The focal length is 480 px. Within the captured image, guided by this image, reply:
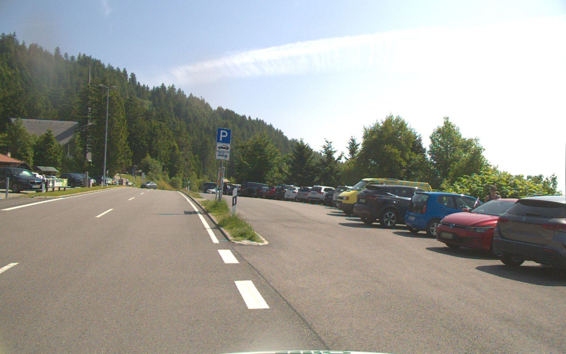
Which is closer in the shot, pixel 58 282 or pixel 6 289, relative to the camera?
pixel 6 289

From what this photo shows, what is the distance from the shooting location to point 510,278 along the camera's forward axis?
871 centimetres

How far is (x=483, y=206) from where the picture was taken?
1334 centimetres

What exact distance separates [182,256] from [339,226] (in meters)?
9.32

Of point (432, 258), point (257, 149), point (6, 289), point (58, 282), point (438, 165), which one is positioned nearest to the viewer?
point (6, 289)

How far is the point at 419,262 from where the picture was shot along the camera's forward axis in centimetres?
975

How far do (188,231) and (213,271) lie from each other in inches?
217

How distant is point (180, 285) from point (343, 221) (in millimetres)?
13457

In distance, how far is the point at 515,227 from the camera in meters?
9.81

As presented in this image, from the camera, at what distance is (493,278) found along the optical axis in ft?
27.8

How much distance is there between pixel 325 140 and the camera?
65.7 meters

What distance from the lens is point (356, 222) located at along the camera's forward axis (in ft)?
65.2

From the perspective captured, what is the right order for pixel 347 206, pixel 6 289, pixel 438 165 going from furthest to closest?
pixel 438 165
pixel 347 206
pixel 6 289

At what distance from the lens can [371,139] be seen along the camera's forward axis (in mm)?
45887

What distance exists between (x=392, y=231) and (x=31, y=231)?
441 inches

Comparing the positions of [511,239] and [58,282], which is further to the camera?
[511,239]

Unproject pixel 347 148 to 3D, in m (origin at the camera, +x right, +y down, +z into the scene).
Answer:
(7.96, -3.27, 63.57)

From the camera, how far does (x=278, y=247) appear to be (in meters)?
10.7

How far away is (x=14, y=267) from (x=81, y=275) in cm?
138

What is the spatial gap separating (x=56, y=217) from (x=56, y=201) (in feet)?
29.9

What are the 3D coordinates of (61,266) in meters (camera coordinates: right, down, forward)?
(-3.66, 1.43, 7.70)

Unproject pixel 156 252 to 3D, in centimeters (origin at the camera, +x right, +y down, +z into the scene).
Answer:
(-258, 146, 935)

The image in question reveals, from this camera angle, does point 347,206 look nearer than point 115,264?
No
